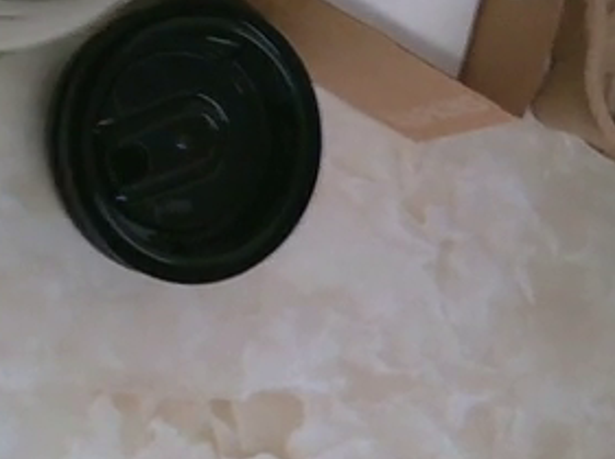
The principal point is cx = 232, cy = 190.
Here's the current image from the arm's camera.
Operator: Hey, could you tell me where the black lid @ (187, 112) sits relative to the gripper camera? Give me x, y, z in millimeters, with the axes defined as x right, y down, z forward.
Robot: (-15, -26, 284)
